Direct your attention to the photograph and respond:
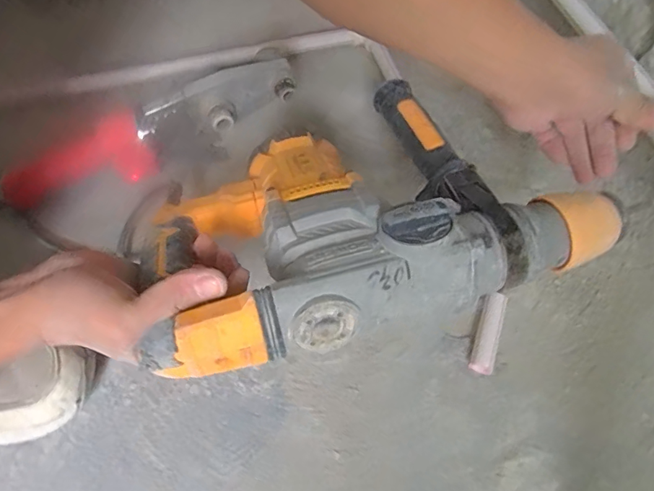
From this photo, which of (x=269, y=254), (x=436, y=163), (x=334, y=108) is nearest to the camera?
(x=269, y=254)

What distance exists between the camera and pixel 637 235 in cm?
44.1

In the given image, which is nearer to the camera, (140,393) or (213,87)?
(140,393)

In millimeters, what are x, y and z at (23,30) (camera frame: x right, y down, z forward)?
(-416, -294, 624)

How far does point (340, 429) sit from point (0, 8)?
0.674 metres

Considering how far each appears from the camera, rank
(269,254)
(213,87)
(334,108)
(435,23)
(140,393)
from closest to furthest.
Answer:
(435,23) < (269,254) < (140,393) < (213,87) < (334,108)

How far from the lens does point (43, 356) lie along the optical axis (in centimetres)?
37.6

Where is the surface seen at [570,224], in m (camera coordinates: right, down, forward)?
(0.172, -0.015, 0.321)

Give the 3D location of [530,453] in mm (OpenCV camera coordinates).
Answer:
(173, 176, 386)

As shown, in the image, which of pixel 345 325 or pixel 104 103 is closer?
pixel 345 325

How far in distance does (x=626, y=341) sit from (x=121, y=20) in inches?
28.85

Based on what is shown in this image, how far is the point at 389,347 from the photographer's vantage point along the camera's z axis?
43.7cm

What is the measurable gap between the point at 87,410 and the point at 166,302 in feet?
0.682

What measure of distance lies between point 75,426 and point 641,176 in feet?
1.854

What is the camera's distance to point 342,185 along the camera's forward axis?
357mm

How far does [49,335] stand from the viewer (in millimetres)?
286

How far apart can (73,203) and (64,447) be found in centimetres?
25.7

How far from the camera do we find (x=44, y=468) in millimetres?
389

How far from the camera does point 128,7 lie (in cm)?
62.9

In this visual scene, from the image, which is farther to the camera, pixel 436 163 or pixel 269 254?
pixel 436 163

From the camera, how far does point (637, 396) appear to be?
401mm

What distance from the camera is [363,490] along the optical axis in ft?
1.240

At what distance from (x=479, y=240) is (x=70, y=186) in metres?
0.447
